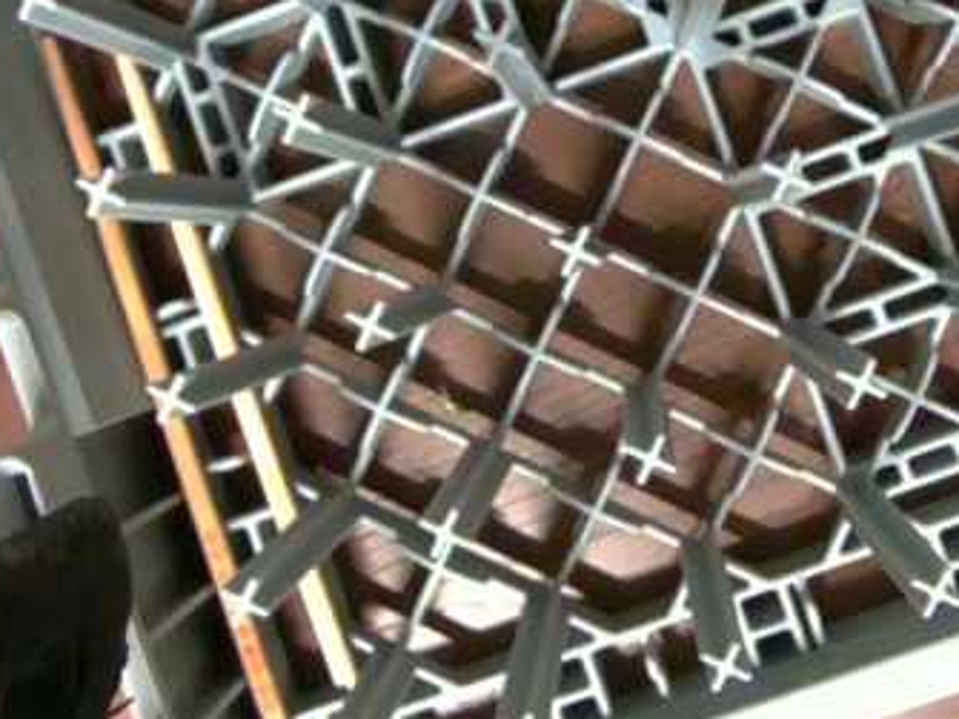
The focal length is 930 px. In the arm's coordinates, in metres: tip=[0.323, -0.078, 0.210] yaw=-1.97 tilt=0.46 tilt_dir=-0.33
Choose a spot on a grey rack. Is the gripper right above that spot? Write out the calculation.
Grey rack: at (665, 296)
Going straight down, the gripper lands at: (621, 357)
Error right in the picture ~ 0.015 m
Error up in the picture ~ 0.021 m
Picture right, in the arm's axes = (cos(yaw), sin(yaw)) = (cos(-1.97), sin(-1.97)) = (-0.389, -0.921)
Picture up, in the arm's axes = (-sin(yaw), cos(yaw)) = (0.921, -0.389)
Move = error right * picture right + error up * picture up = 0.015 * (-0.389, -0.921) + 0.021 * (0.921, -0.389) = (0.014, -0.022) m
Target = tip + move = (0.323, -0.078) + (0.014, -0.022) = (0.337, -0.100) m
Length of the move = sqrt(0.014**2 + (-0.022)**2) = 0.026 m
Lined up (within 0.02 m)? 0.026 >= 0.02, so no
